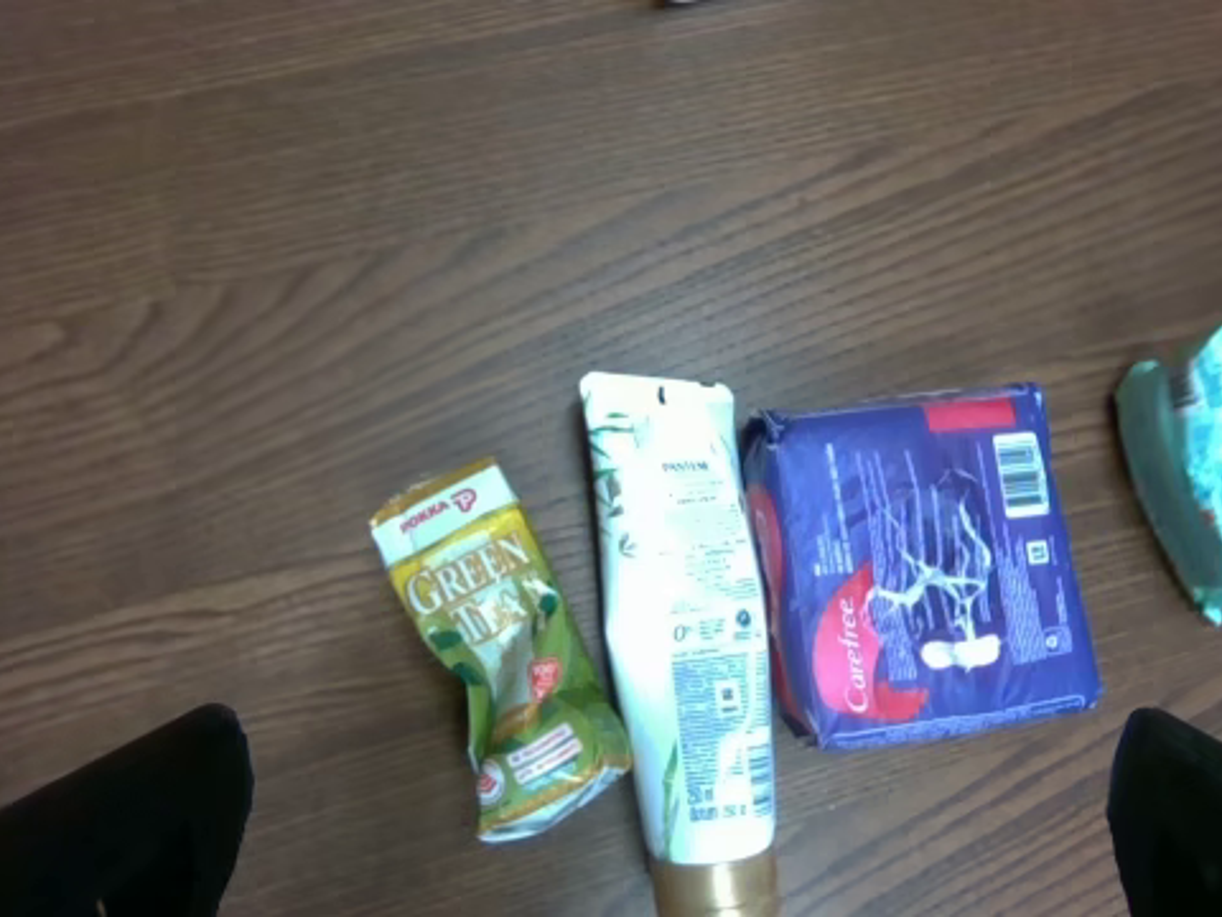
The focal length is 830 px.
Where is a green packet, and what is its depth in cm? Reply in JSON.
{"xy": [548, 747], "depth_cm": 28.1}
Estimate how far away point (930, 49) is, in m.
0.408
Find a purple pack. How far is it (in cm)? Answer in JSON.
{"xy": [933, 648], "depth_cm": 30.6}
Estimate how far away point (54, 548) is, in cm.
32.7
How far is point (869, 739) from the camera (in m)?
0.302
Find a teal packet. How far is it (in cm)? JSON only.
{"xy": [1205, 419], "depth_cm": 34.6}
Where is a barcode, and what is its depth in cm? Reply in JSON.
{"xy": [1024, 482], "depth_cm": 31.9}
